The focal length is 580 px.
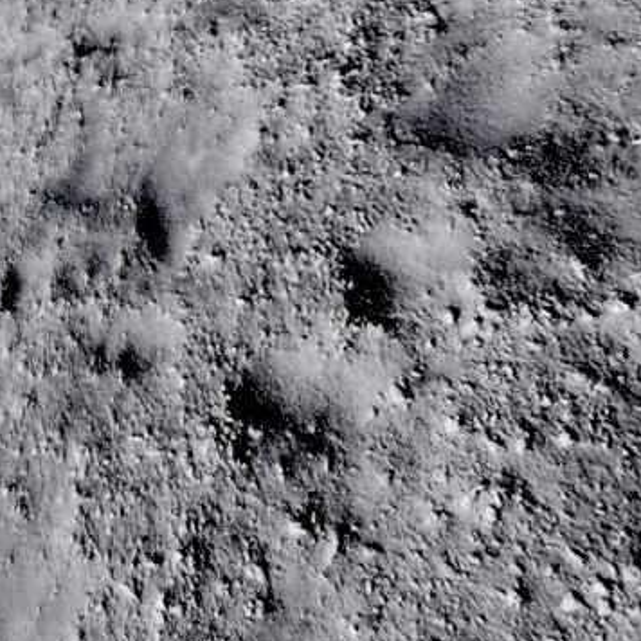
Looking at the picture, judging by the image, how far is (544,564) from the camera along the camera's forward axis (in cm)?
255

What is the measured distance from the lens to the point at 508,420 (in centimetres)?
296

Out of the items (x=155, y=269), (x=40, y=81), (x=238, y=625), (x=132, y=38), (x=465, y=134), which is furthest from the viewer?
(x=40, y=81)

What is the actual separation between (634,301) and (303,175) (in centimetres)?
249

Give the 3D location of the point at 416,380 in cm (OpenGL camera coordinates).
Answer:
(53, -37, -330)

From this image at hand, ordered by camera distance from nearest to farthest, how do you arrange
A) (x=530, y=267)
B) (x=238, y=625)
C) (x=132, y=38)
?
(x=238, y=625) < (x=530, y=267) < (x=132, y=38)

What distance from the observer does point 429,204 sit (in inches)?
153

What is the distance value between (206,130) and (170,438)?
2942 mm

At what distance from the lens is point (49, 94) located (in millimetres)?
7445

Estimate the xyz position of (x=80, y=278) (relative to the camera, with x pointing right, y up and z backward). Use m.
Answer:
(-2.28, 0.37, -5.40)

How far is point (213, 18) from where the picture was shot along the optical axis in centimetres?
624

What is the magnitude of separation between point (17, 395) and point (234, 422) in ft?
8.44

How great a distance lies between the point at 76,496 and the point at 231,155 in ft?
10.1

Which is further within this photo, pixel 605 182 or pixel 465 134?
pixel 465 134

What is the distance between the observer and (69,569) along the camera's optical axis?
3.79 m

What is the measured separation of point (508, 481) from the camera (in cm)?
281

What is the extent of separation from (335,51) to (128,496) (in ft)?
12.6

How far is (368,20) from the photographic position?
5053 millimetres

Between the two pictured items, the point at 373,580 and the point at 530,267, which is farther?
the point at 530,267

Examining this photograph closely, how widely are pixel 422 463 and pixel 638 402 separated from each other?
1027 mm

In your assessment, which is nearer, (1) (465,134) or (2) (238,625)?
(2) (238,625)

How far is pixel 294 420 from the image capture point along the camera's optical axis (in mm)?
3544

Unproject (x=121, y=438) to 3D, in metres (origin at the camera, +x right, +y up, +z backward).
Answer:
(-1.52, -0.91, -4.18)
